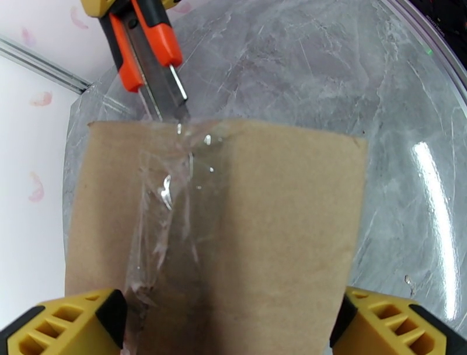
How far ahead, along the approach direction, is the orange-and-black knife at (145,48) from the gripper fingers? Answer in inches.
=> 2.1 inches or so.
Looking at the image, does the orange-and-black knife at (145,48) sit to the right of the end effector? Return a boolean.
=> false
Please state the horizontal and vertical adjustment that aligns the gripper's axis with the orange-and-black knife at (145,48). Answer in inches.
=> It's 1.5 inches to the left and 3.7 inches up.
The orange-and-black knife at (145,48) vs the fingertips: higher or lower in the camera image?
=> In the camera image, the orange-and-black knife at (145,48) appears higher than the fingertips.
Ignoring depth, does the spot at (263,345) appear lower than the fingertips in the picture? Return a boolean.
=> True.
